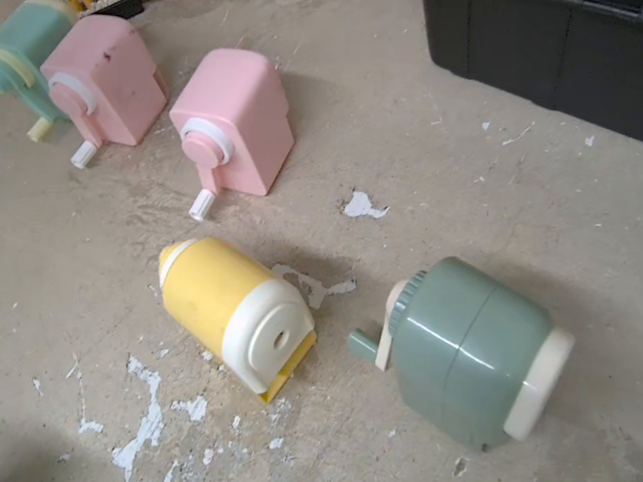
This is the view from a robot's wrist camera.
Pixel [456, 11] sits 14.1 inches from the camera.
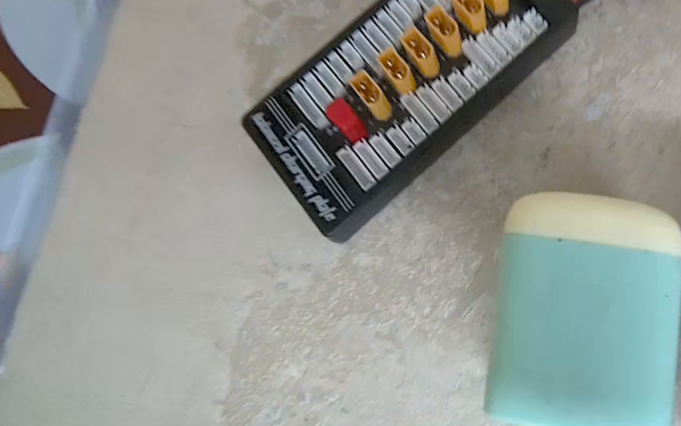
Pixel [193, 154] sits 11.8 inches from the camera.
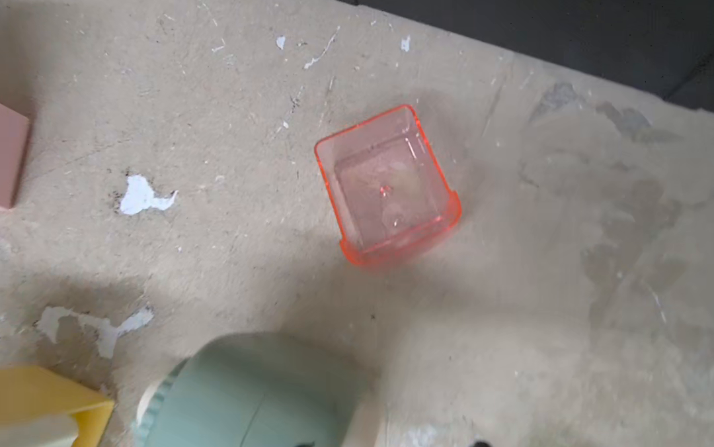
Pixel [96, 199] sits 10.0 inches from the camera.
